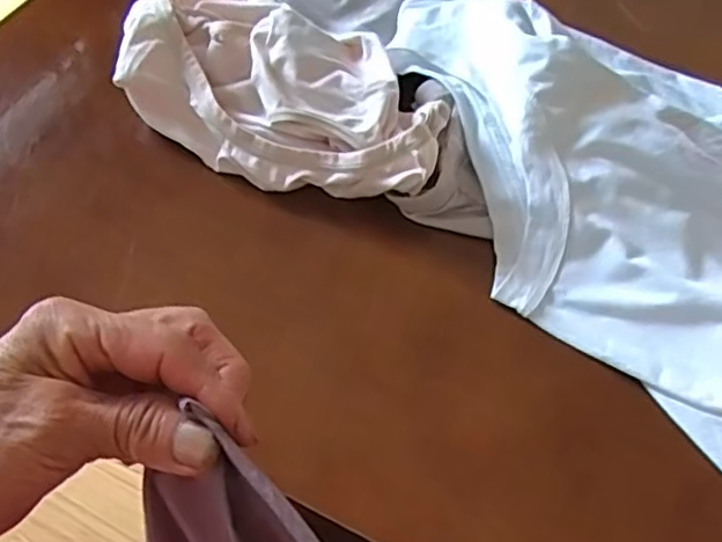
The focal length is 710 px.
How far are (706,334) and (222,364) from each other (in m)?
0.308

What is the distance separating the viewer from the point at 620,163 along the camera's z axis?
1.562 ft

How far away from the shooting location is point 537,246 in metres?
0.467

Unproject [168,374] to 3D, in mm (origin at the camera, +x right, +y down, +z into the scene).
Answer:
(-65, 35, 238)

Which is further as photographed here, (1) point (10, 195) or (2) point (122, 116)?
(2) point (122, 116)

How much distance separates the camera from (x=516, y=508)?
377 mm

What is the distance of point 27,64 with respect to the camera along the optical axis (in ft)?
1.776

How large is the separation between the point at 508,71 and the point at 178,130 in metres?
0.230

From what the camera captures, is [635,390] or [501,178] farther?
[501,178]

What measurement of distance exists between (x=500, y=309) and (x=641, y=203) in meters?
0.119

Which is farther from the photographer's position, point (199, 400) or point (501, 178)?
point (501, 178)

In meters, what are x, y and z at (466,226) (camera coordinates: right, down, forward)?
(0.070, -0.030, 0.479)

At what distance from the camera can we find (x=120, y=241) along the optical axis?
1.481 feet

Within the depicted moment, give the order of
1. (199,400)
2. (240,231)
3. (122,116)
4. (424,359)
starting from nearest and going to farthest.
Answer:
(199,400)
(424,359)
(240,231)
(122,116)

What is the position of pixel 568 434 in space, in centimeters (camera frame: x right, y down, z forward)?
(11.4, 9.0, 40.2)

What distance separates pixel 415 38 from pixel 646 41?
0.228m

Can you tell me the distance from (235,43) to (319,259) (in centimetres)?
17.0

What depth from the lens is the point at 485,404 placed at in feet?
1.331

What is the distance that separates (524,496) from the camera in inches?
15.00

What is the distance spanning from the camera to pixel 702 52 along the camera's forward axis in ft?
2.000

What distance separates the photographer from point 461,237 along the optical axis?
47.8 cm

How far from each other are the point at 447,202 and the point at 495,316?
3.35 inches

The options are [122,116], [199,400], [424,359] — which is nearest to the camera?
[199,400]
